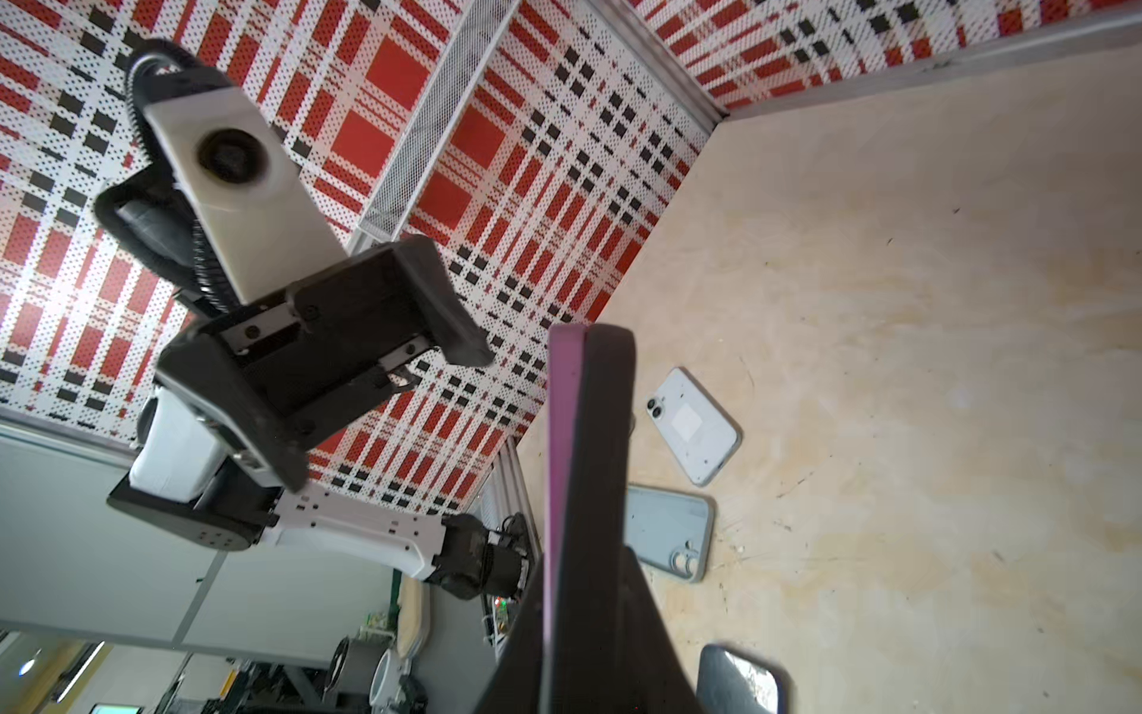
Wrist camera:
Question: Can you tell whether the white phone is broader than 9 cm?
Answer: No

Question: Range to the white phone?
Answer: 44.7 cm

